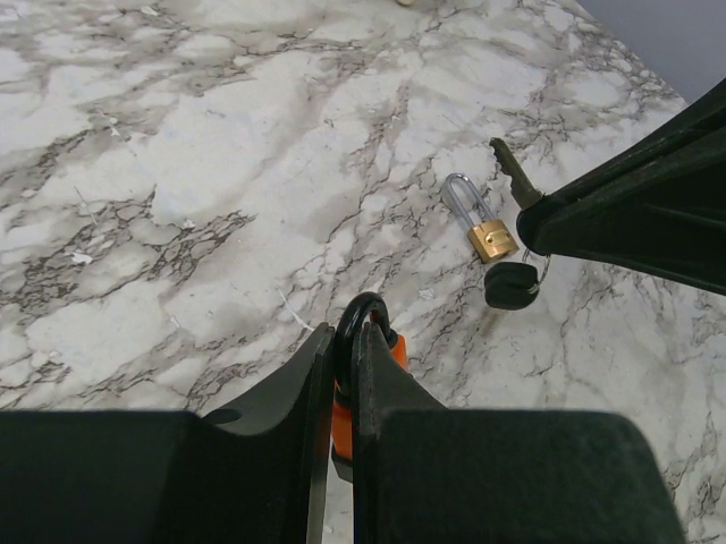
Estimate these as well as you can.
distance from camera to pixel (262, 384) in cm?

Estimated at 9.3 cm.

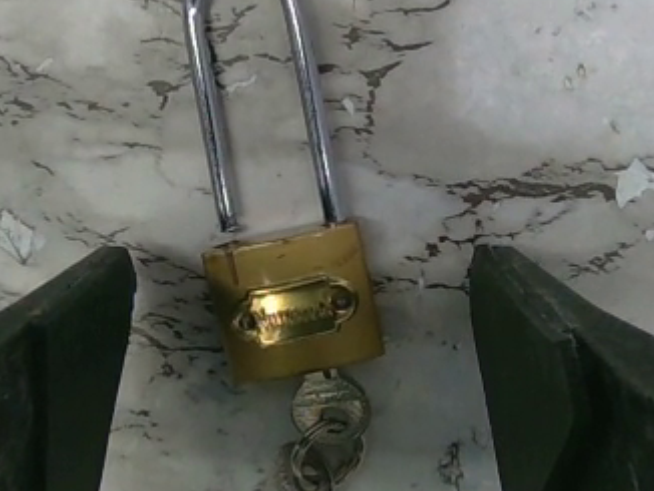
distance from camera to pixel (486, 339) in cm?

Estimated at 13.7 cm.

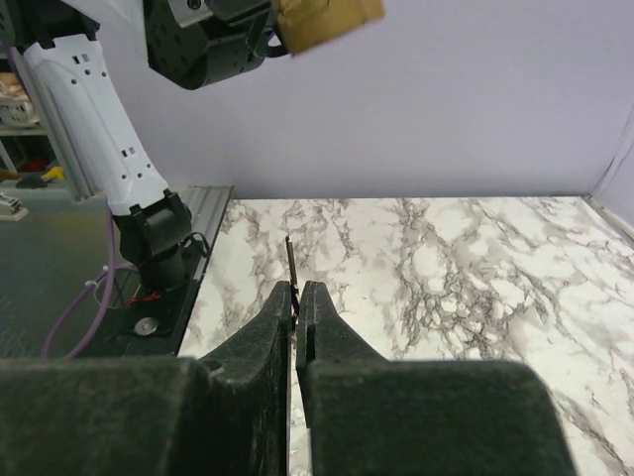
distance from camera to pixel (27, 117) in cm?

Estimated at 202.1 cm.

